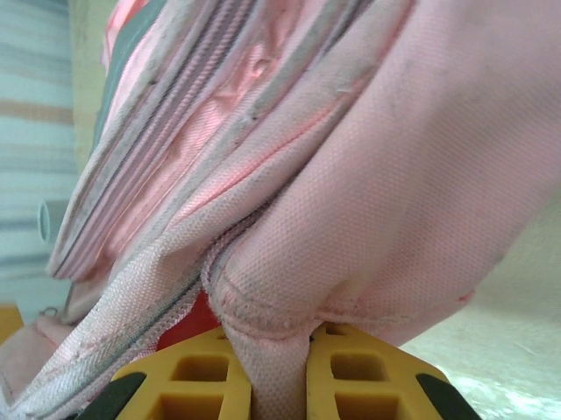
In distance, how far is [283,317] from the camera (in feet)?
0.220

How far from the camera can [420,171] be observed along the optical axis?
7.2cm

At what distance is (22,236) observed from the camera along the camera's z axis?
647 mm

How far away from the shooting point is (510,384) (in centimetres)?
17.8

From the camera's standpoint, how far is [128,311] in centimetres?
8.2

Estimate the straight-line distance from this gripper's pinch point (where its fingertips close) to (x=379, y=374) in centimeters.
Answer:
3.1

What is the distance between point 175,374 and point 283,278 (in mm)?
28

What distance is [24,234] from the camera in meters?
0.648

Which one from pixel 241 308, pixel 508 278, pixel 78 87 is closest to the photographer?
pixel 241 308

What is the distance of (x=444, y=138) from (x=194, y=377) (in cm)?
7.3

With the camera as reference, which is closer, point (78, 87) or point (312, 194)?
point (312, 194)

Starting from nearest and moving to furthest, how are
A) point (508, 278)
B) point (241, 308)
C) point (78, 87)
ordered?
point (241, 308)
point (508, 278)
point (78, 87)

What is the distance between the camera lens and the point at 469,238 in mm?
79

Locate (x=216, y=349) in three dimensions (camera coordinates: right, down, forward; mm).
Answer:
(-14, 30, 73)

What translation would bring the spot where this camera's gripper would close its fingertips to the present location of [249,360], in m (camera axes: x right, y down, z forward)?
(-0.007, -0.007, -0.030)

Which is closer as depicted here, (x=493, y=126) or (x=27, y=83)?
(x=493, y=126)

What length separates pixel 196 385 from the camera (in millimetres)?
60

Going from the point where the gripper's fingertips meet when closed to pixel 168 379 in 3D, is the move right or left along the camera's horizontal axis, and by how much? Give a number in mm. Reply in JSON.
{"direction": "left", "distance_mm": 22}

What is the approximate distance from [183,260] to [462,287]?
67 millimetres

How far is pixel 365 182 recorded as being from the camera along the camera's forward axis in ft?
0.225

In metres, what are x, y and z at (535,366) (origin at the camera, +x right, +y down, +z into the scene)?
(0.127, 0.079, 0.170)

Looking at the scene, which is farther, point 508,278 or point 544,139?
point 508,278

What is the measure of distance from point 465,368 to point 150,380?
19.3 centimetres

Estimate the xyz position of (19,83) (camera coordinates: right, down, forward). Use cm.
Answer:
(-49.3, -23.6, 63.7)

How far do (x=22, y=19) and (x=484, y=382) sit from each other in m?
0.869

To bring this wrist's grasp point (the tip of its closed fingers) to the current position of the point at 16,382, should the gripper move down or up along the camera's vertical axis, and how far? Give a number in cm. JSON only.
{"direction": "down", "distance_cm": 4.3}
